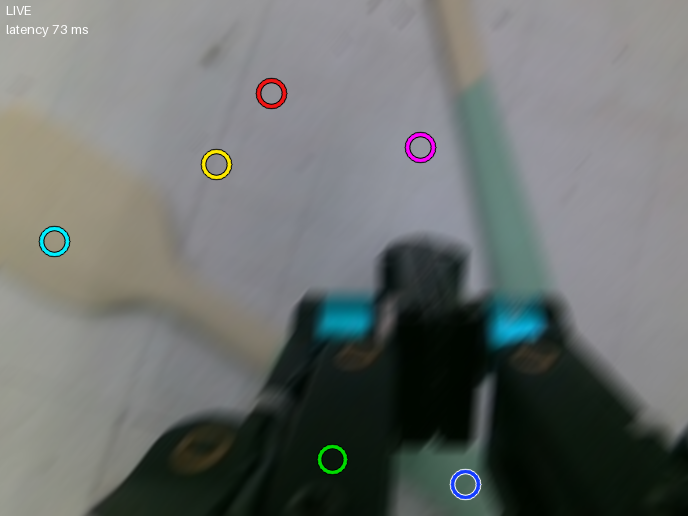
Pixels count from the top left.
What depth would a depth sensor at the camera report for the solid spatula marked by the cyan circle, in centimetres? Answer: It's about 13.7 centimetres away.
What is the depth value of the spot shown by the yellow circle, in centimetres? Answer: It's 13.8 centimetres away.
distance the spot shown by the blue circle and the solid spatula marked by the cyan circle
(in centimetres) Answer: Straight line: 13.3 centimetres.
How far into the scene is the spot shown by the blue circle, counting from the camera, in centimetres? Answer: Looks like 12.3 centimetres.
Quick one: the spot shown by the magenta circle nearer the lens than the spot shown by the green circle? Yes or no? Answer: no
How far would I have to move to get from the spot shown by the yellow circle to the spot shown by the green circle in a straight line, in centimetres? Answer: Looks like 10.6 centimetres.
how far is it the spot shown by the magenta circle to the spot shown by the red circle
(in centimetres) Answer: Looks like 4.7 centimetres.
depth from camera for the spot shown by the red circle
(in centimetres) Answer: The spot shown by the red circle sits about 14.0 centimetres away.
